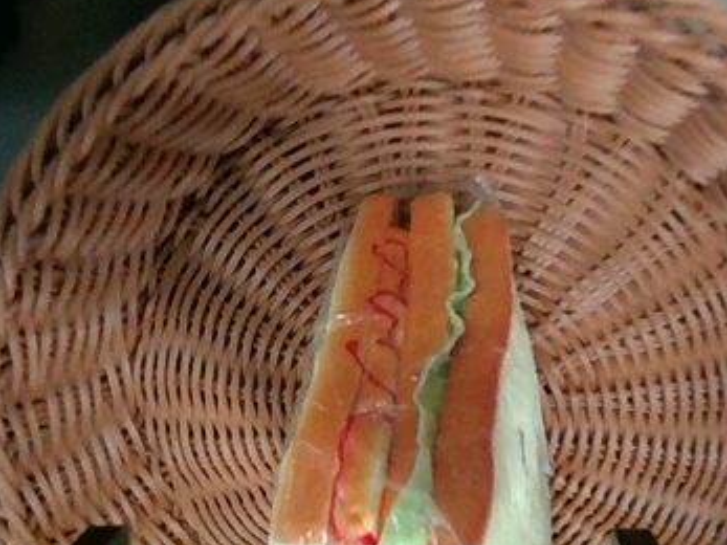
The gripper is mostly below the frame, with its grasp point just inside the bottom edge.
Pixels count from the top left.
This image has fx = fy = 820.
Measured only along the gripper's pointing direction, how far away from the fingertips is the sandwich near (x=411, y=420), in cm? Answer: 1.7 centimeters
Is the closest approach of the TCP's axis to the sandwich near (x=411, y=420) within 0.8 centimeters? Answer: No
